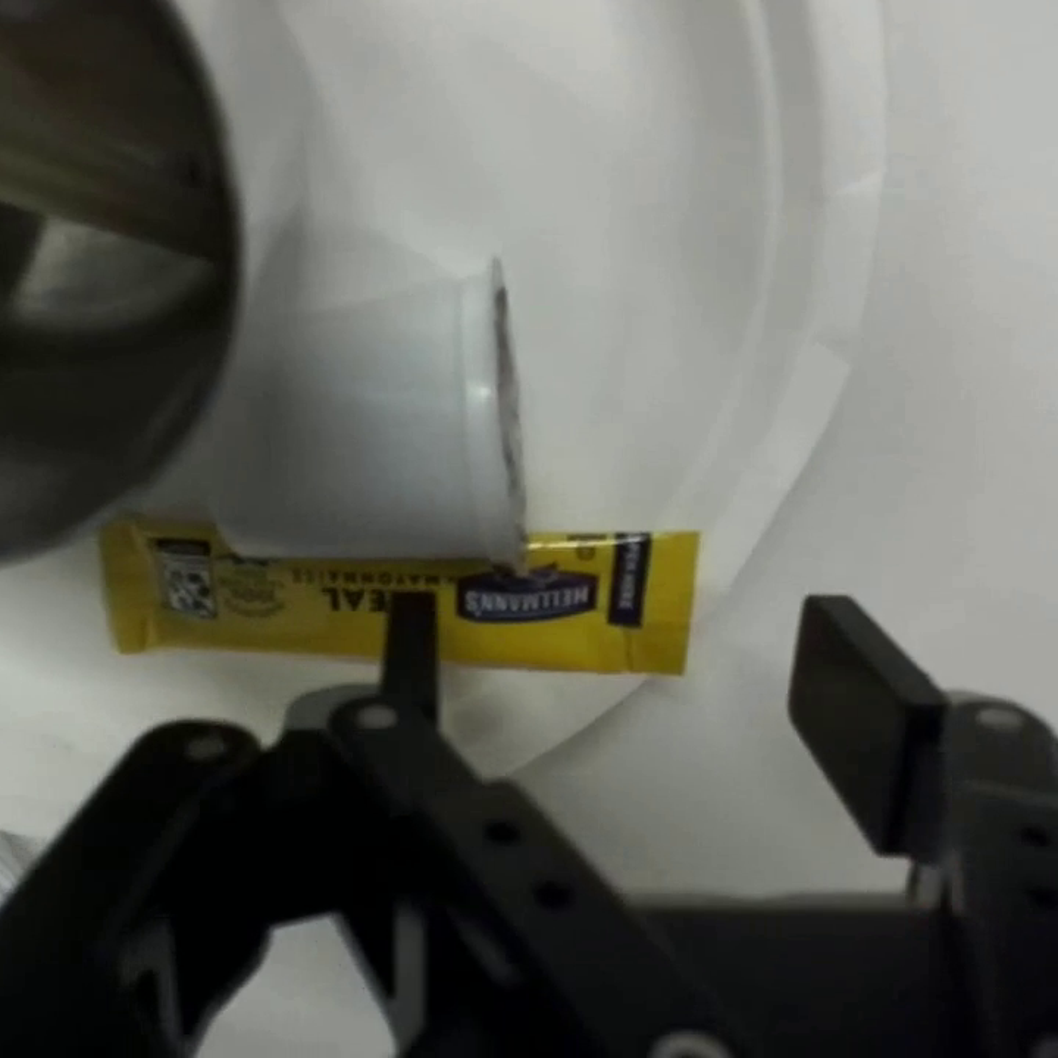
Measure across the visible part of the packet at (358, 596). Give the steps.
True span: about 10.7 cm
Endpoints: (103, 591), (692, 604)
Span in pixels = sqrt((692 - 103)^2 + (604 - 591)^2) = 589 px
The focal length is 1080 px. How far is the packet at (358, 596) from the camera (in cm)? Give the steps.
Depth = focal length * true span / span in pixels = 1080 * 10.7 / 589 = 19.6 cm
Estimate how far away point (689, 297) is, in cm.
18.3
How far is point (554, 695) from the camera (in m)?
0.205
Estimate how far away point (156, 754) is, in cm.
11.4
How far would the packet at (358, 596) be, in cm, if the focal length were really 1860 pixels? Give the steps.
Depth = focal length * true span / span in pixels = 1860 * 10.7 / 589 = 33.8 cm
